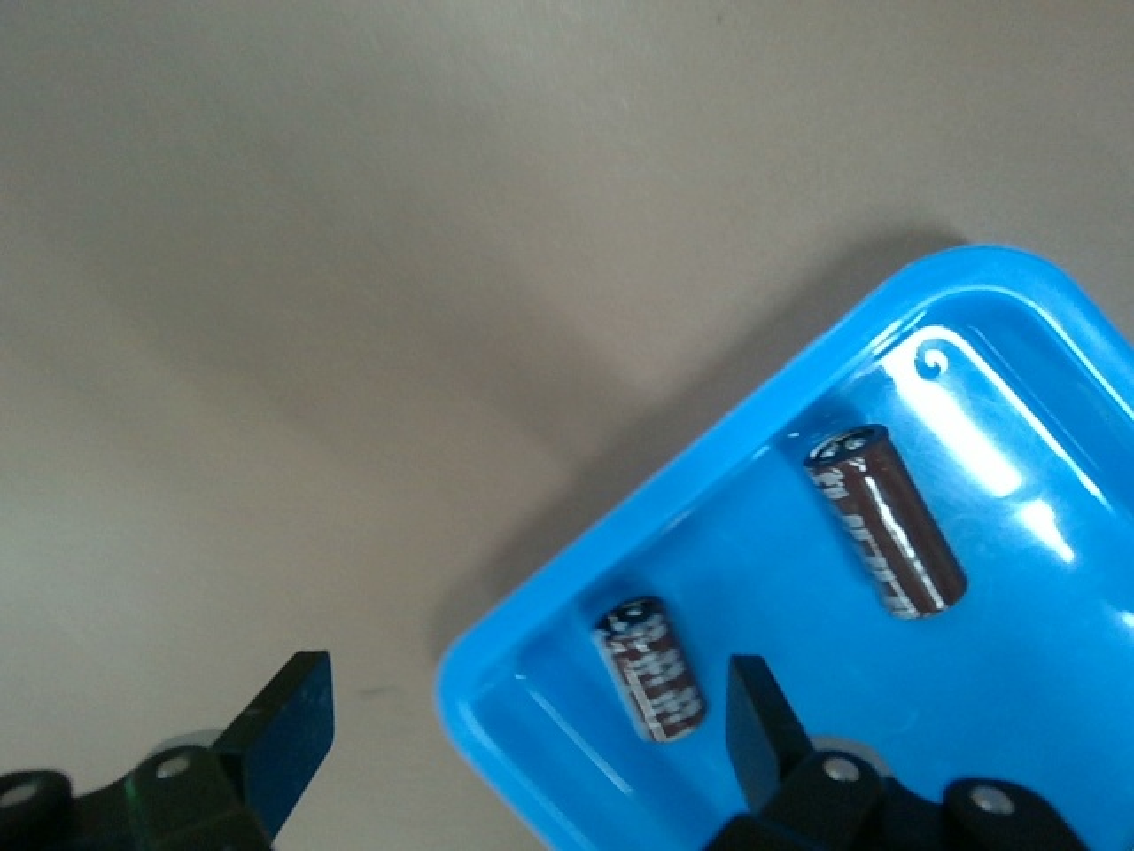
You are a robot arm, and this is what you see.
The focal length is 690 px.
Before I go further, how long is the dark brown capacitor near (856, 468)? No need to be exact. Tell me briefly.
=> Tip to tip, the dark brown capacitor near (856, 468) measures about 7 cm.
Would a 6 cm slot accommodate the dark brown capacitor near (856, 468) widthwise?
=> Yes.
